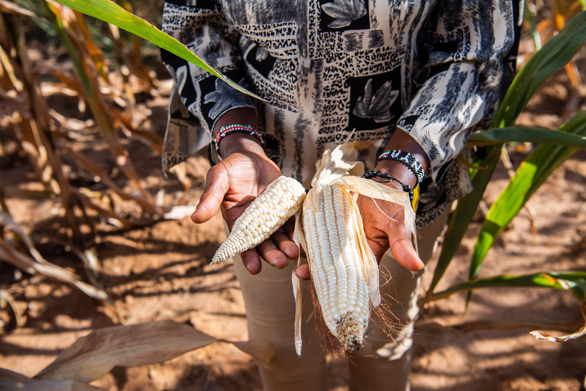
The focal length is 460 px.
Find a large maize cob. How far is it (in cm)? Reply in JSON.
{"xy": [342, 246], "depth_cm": 53.4}
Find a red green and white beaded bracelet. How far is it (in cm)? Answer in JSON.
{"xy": [235, 130], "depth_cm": 61.1}
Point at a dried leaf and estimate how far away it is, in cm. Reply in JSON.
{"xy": [124, 350], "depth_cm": 72.6}
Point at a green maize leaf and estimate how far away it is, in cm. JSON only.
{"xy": [464, 214], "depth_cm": 77.6}
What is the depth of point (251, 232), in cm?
52.9
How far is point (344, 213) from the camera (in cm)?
56.3
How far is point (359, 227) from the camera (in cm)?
55.7
